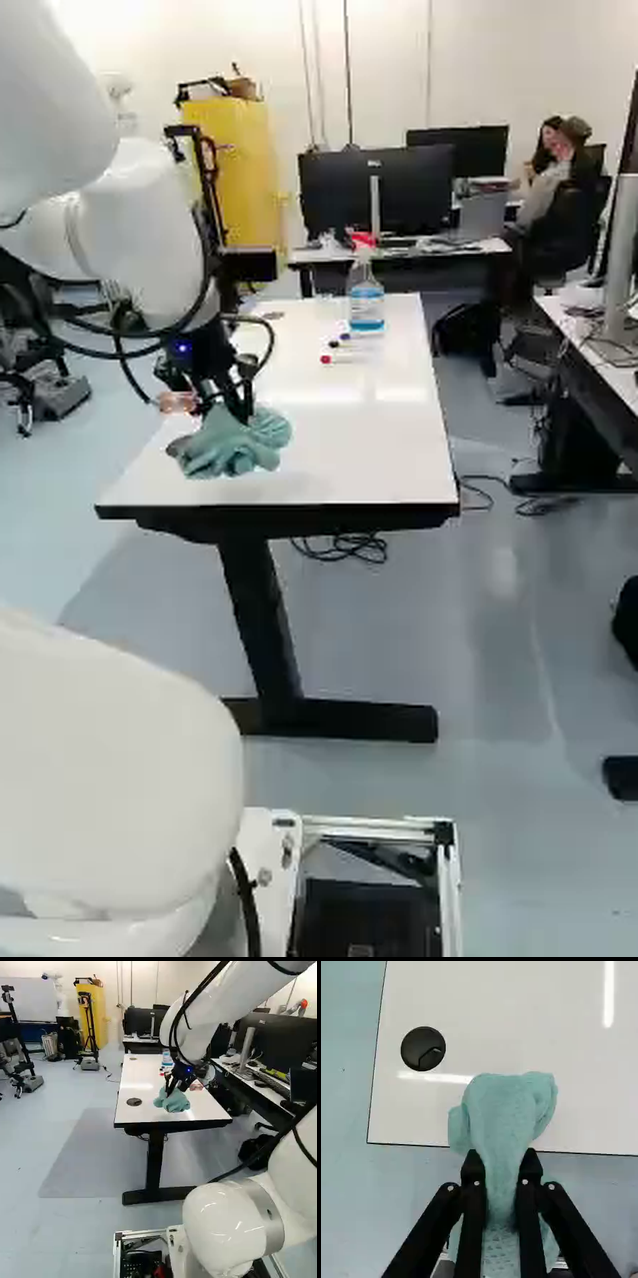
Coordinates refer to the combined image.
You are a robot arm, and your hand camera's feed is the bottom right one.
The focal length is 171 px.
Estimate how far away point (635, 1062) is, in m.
0.310
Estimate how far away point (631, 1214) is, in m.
1.005
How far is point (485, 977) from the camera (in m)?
0.334
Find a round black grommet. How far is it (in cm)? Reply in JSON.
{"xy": [423, 1048], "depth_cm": 33.0}
